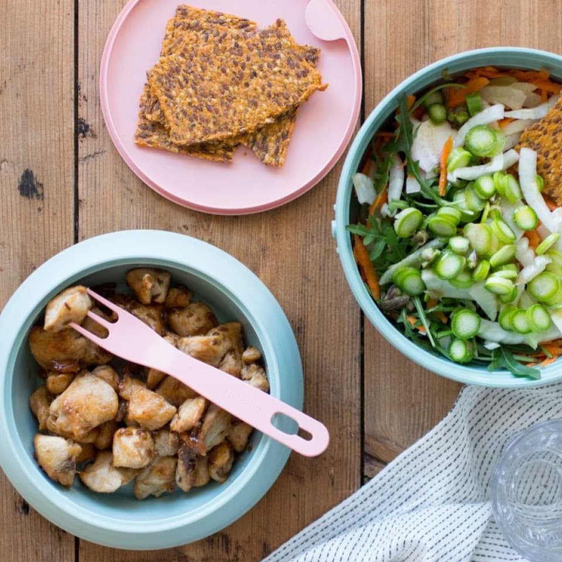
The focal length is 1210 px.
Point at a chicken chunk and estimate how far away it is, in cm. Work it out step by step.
Location: (82, 407)
Endpoints: (50, 429), (111, 387)
Size in pixels = sqrt((111 - 50)**2 + (429 - 387)**2) = 74 px
Physical size ~ 4.1 cm
Depth = focal length * physical size / size in pixels = 1210 * 4.1 / 74 = 67.0 cm
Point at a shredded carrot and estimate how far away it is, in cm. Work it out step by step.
Location: (366, 267)
Endpoints: (355, 235), (377, 298)
Size in pixels = sqrt((377 - 355)**2 + (298 - 235)**2) = 67 px
Physical size ~ 3.7 cm
Depth = focal length * physical size / size in pixels = 1210 * 3.7 / 67 = 66.8 cm
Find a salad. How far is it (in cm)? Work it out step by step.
Location: (500, 217)
Endpoints: (467, 361), (534, 71)
Size in pixels = sqrt((534 - 467)**2 + (361 - 71)**2) = 298 px
Physical size ~ 16.3 cm
Depth = focal length * physical size / size in pixels = 1210 * 16.3 / 298 = 66.2 cm
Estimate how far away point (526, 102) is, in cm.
67.6
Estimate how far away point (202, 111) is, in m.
0.71
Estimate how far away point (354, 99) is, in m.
0.72
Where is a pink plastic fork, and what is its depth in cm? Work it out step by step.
Location: (205, 379)
Endpoints: (90, 315), (326, 446)
Size in pixels = sqrt((326 - 90)**2 + (446 - 315)**2) = 270 px
Physical size ~ 14.7 cm
Depth = focal length * physical size / size in pixels = 1210 * 14.7 / 270 = 65.9 cm
